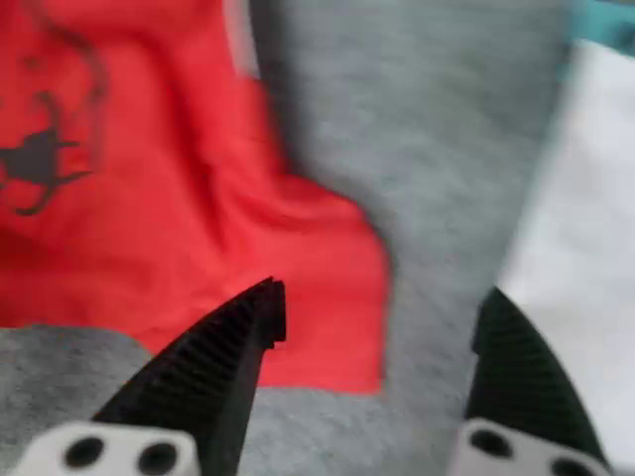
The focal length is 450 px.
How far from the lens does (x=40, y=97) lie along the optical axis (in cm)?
18.8

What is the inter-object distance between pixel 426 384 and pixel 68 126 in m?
0.209

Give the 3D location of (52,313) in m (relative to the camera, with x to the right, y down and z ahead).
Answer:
(-0.128, 0.040, 0.222)

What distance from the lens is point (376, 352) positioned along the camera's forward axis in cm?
22.4

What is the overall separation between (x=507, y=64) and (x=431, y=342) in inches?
5.17

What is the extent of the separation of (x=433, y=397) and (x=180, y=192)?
0.166 m

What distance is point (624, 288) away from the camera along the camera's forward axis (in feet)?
0.554

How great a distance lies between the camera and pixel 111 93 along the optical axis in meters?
0.183

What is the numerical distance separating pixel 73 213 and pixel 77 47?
0.072 meters

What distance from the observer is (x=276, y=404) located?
9.71 inches

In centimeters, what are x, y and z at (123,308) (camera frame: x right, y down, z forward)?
(-9.0, 3.6, 21.5)

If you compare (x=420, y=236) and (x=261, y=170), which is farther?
(x=420, y=236)

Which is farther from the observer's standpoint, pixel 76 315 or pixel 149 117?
pixel 76 315

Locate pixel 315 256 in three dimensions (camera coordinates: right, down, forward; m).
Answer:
(0.001, 0.010, 0.191)

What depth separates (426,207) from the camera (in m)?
0.199

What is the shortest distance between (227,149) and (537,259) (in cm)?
12.7

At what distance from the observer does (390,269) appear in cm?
21.1

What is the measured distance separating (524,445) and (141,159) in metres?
0.172

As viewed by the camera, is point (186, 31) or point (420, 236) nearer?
point (186, 31)

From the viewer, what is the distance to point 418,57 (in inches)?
6.91

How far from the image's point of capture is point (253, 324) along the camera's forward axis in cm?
11.5
